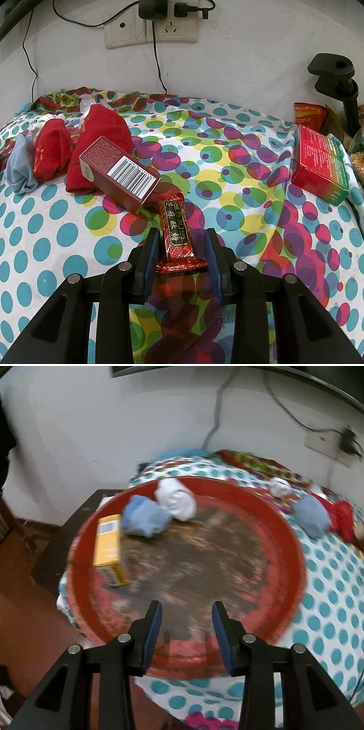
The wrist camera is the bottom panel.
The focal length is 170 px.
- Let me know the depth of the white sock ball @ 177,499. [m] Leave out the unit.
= 0.262
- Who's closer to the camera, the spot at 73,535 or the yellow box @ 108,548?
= yellow box @ 108,548
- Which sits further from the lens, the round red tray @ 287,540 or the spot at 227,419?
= spot at 227,419
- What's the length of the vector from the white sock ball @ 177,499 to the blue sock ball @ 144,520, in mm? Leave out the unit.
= 61
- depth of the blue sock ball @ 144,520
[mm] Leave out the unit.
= 243
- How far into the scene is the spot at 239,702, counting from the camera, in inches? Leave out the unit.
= 5.9
